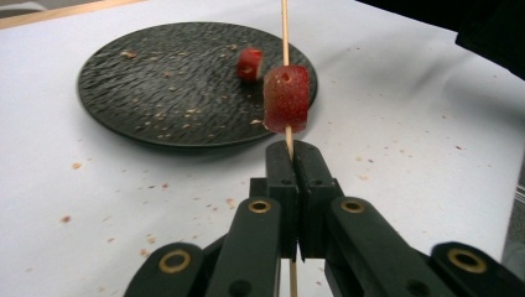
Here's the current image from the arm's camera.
How far from the camera would you say the black textured plate is? Give it in m. Number only. 0.235
How far from the camera would you say the red fruit chunk near (286, 82) is? Give it in m. Number only. 0.097
Teleop here, how wide is the red fruit chunk near (286, 82) so I can set the jaws? Give it in m. Number only. 0.017
